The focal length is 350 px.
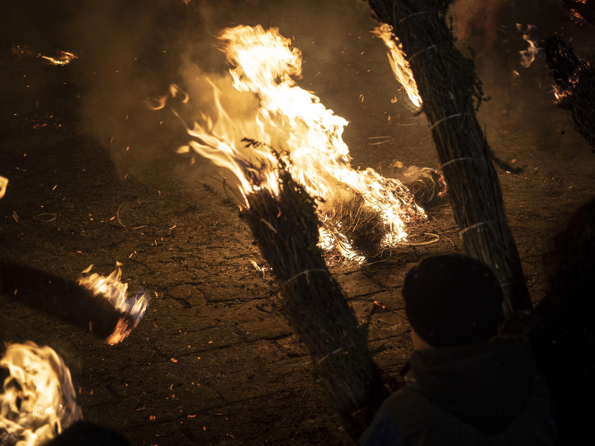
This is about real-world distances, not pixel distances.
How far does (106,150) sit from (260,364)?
4.08 m

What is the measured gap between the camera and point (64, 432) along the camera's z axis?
4.01ft

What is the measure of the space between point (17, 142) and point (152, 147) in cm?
208

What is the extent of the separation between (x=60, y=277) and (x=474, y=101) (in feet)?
12.0

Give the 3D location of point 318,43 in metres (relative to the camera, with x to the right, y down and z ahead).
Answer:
(0.43, -3.74, 7.38)

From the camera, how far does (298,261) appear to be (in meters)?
2.26

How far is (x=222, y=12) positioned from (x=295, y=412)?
785cm

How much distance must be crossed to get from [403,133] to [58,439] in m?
5.59

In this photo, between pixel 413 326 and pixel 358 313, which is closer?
pixel 413 326

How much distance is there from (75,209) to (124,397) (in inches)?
102

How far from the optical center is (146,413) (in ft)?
12.5

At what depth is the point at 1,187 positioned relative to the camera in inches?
195

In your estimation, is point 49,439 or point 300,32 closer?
point 49,439

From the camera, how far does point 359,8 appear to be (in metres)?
7.90

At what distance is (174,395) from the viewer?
3.88 metres

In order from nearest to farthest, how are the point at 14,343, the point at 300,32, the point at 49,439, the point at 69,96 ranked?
the point at 49,439 → the point at 14,343 → the point at 69,96 → the point at 300,32

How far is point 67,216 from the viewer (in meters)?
4.79

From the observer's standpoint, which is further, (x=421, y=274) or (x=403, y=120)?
(x=403, y=120)

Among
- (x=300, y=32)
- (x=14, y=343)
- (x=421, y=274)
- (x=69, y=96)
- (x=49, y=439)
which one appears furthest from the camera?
(x=300, y=32)

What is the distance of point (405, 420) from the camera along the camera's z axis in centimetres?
130

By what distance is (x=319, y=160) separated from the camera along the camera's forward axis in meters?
4.71

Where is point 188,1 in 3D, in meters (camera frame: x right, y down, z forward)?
(-2.42, -4.93, 7.88)

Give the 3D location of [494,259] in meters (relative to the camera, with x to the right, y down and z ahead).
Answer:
(1.26, 0.23, 2.26)
